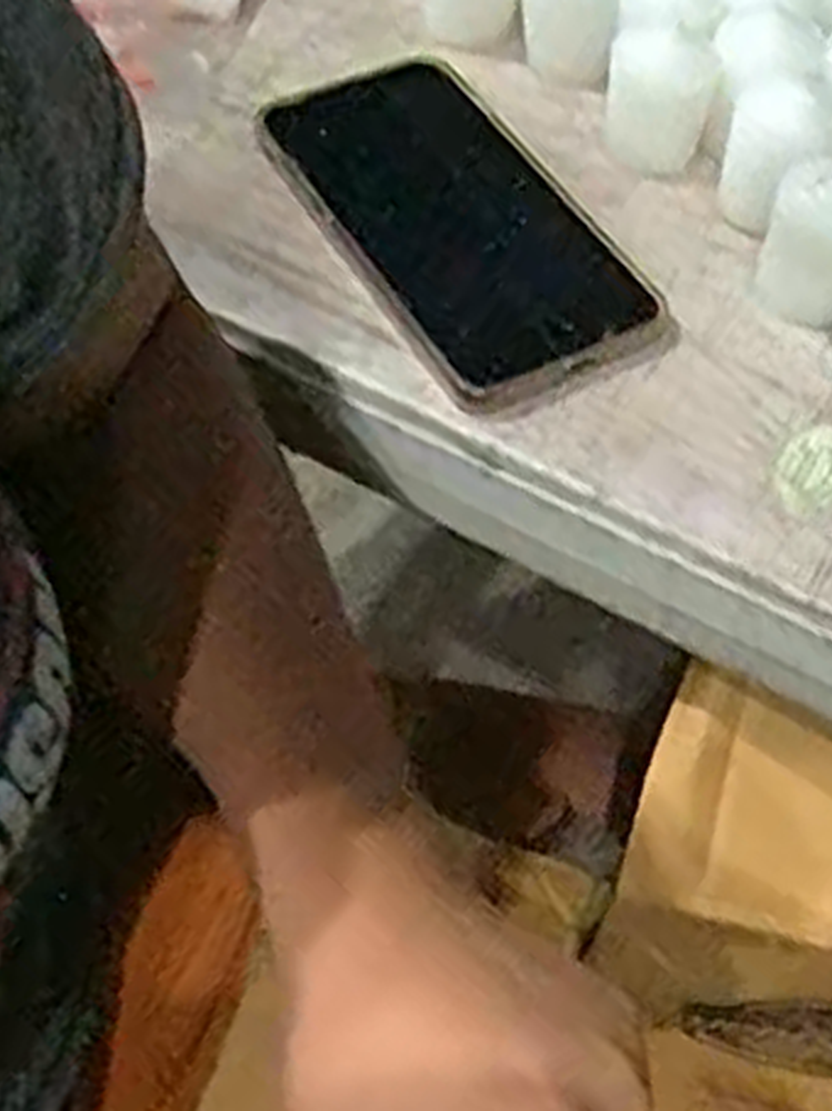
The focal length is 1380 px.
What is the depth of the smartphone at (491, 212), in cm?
46.9
